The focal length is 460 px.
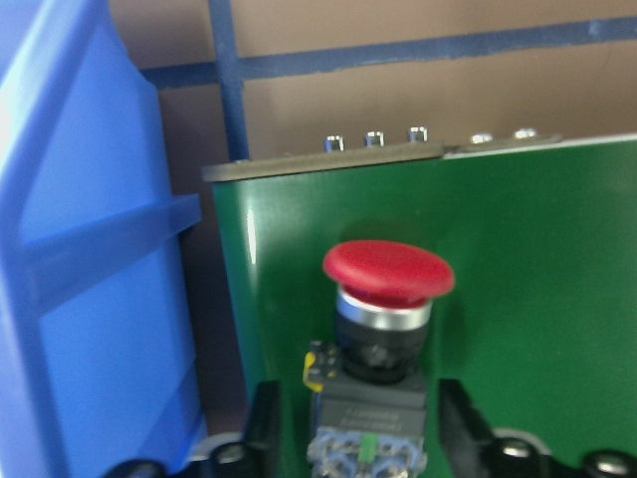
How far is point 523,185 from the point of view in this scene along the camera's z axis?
15.3cm

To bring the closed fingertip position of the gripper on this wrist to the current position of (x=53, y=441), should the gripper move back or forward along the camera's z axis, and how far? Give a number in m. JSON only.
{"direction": "back", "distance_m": 0.056}

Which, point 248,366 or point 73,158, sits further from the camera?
point 248,366

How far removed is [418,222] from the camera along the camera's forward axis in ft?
0.516

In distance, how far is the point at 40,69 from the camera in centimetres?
11.4

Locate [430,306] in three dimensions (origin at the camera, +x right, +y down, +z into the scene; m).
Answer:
(0.036, 0.022, 0.154)

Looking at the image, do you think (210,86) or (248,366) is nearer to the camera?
(248,366)

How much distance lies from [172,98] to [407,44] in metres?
0.112

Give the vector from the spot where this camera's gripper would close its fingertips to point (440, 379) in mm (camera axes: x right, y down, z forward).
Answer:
(28, -10, -4)

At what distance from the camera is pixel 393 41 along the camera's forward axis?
210 millimetres

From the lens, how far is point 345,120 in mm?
218

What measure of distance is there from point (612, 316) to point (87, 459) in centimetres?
17.4

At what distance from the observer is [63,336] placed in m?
0.115

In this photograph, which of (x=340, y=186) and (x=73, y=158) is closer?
(x=73, y=158)

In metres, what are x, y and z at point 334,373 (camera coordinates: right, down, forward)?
(0.005, 0.044, 0.154)

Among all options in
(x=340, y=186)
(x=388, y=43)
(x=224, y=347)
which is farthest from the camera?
(x=224, y=347)

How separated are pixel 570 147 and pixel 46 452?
169 mm

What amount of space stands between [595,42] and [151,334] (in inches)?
9.02

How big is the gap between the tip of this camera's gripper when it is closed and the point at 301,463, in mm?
40

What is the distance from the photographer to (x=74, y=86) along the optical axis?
129mm

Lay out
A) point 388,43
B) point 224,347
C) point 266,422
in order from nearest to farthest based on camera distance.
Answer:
point 266,422
point 388,43
point 224,347

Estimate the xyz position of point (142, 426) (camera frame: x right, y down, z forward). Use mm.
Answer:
(-63, 66, 164)

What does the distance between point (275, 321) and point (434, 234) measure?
0.210 feet

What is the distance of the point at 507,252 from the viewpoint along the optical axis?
0.159 meters

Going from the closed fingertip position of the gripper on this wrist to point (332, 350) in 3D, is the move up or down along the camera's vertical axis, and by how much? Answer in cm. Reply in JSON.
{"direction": "up", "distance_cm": 1.9}

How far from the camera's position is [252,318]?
167 millimetres
